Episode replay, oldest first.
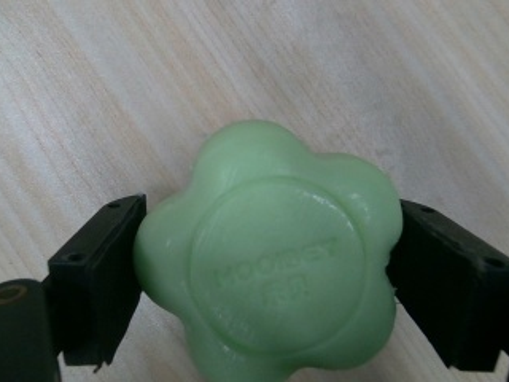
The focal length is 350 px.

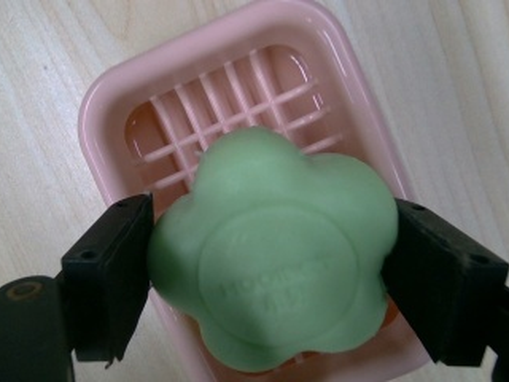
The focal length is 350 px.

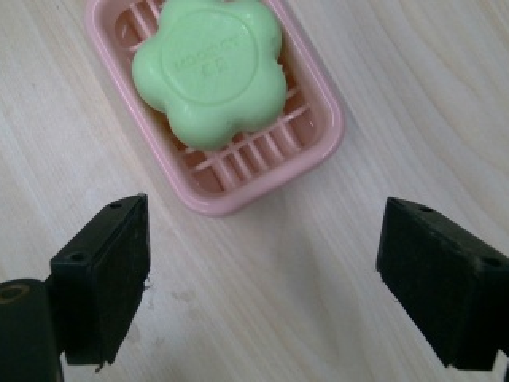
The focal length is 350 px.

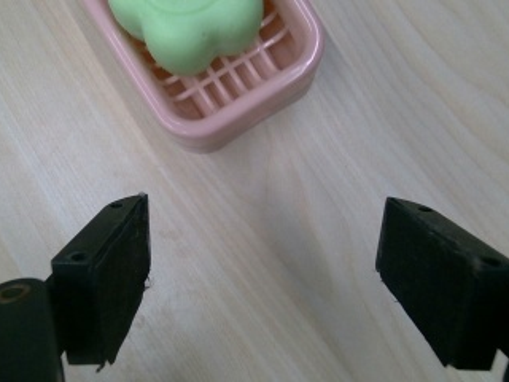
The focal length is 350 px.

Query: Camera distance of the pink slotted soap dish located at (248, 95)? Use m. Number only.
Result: 0.150
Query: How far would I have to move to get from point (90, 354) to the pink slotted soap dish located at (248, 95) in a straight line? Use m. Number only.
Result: 0.116
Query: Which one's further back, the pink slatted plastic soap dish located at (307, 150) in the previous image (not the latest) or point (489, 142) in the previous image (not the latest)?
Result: point (489, 142) in the previous image (not the latest)
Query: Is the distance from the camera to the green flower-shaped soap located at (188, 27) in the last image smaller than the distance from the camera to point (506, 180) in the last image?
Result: Yes.
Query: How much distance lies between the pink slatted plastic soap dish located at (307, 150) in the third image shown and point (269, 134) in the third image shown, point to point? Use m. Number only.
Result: 0.026
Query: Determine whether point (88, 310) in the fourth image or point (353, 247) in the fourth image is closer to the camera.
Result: point (88, 310) in the fourth image
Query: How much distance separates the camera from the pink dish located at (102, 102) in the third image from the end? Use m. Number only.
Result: 0.095
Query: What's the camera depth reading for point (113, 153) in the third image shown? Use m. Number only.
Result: 0.181
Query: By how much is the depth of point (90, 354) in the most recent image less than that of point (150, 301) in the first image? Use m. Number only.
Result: 0.039
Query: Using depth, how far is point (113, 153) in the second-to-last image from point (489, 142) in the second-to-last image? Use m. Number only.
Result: 0.199
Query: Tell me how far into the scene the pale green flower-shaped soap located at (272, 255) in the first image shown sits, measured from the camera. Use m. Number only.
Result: 0.075
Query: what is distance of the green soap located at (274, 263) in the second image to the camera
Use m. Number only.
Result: 0.070
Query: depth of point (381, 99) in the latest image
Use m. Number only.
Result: 0.184
